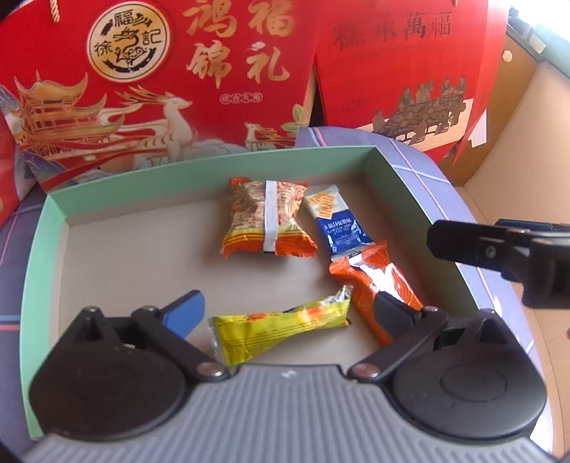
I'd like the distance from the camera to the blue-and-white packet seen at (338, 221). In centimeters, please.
approx. 26.4 cm
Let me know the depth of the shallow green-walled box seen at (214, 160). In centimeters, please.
approx. 24.3 cm
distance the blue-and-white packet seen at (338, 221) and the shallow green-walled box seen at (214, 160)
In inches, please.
approx. 5.4 in
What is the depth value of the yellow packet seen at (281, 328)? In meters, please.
approx. 0.180 m
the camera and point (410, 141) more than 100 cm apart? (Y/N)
N
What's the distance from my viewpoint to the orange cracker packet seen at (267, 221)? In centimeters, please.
approx. 21.7 cm
